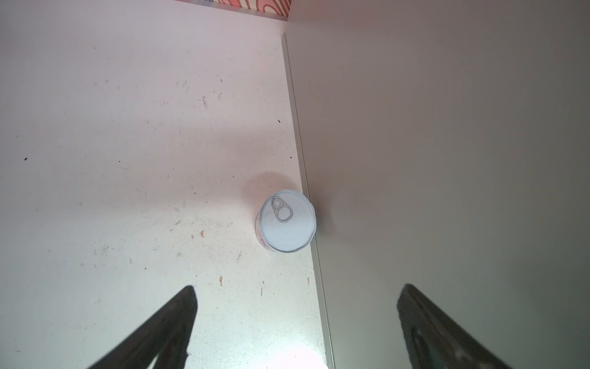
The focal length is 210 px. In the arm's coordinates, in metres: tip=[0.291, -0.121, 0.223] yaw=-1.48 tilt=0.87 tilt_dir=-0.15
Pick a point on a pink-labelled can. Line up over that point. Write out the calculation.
Pink-labelled can: pixel (285, 219)
Spot straight below the gripper: (252, 277)
Offset right in the image ~ 0.032 m
Offset up in the image ~ 0.065 m
Image right, in the arm's axes = (cos(yaw), sin(yaw)) = (cos(-1.48), sin(-1.48)) = (0.091, -0.996)
Image up, in the arm's axes = (-sin(yaw), cos(yaw)) = (0.996, 0.091)
Move = offset right * image right + offset up * image up = 0.032 * (0.091, -0.996) + 0.065 * (0.996, 0.091) = (0.068, -0.026) m
New position = tip + move = (0.291, -0.121) + (0.068, -0.026) = (0.359, -0.147) m
Length of the move = sqrt(0.068**2 + (-0.026)**2) = 0.073 m
Lined up to begin with (within 0.02 m)? 0.073 >= 0.02, so no
